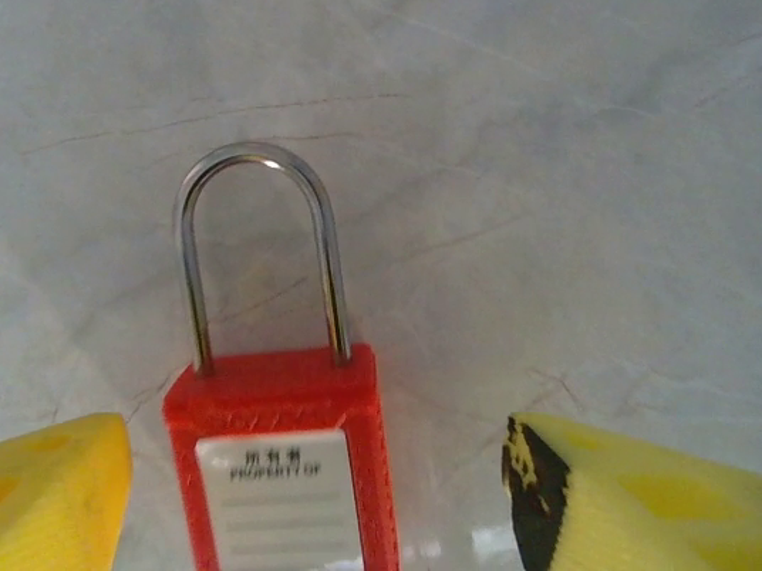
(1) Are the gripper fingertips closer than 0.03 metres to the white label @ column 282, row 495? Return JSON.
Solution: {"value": true}
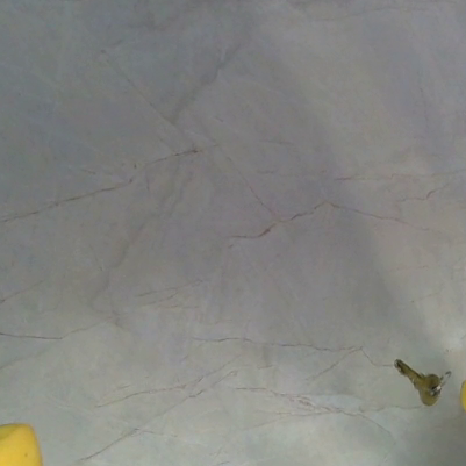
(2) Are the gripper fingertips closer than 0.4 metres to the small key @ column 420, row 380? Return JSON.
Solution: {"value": true}
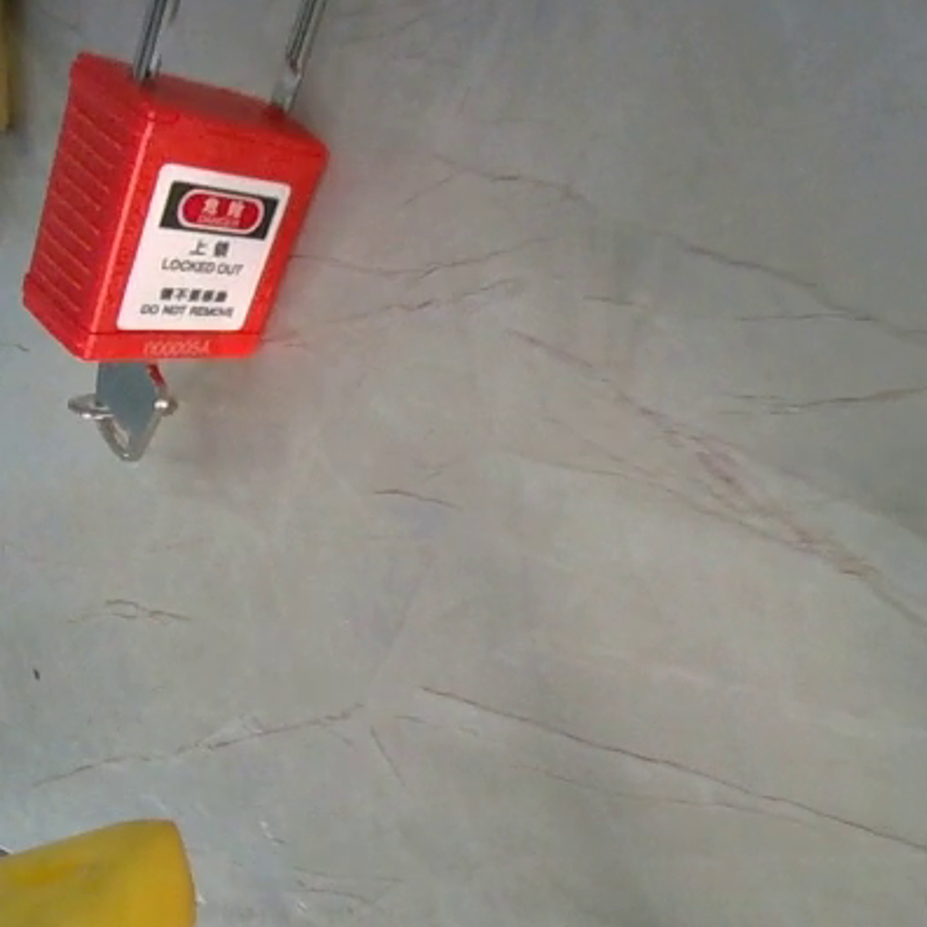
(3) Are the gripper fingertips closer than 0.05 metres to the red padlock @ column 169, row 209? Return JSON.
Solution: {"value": false}
